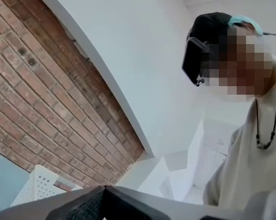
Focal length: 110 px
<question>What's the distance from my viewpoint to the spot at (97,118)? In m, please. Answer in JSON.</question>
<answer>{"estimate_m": 0.613}</answer>
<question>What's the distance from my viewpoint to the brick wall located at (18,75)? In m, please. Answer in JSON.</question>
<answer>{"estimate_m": 0.291}</answer>
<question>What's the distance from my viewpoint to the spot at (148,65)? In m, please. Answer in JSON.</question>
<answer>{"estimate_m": 0.710}</answer>
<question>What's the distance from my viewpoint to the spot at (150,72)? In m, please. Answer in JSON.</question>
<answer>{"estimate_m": 0.727}</answer>
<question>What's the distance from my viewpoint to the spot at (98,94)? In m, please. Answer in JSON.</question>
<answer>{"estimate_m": 0.605}</answer>
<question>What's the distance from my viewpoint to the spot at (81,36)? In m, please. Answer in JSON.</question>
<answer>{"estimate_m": 0.411}</answer>
